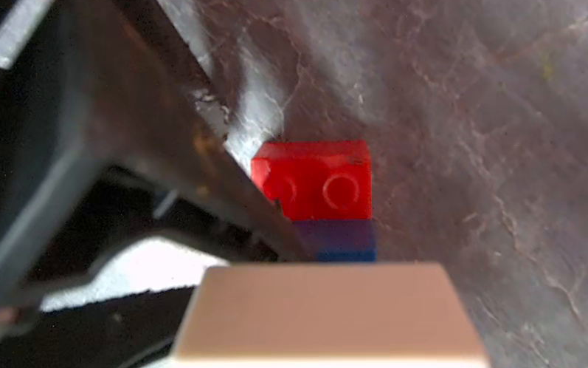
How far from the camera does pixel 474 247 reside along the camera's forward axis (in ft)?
0.498

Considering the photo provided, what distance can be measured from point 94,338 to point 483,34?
0.118 metres

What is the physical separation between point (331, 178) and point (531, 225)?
66mm

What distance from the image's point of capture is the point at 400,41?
0.138m

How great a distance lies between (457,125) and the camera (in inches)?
5.63

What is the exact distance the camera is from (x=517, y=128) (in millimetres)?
142

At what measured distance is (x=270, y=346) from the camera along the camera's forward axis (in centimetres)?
6.4

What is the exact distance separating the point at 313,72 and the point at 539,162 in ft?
0.232

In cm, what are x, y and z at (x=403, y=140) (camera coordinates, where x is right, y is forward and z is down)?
(3.3, 14.5, -1.3)

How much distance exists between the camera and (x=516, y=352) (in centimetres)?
15.9

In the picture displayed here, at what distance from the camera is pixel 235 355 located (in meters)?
0.062

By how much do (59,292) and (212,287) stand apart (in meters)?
0.027

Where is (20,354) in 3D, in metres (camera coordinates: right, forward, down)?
(-0.040, 0.078, 0.023)

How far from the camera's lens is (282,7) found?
13.9cm

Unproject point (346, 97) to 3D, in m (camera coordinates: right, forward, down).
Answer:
(0.016, 0.144, -0.024)

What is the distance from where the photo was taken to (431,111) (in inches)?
5.62
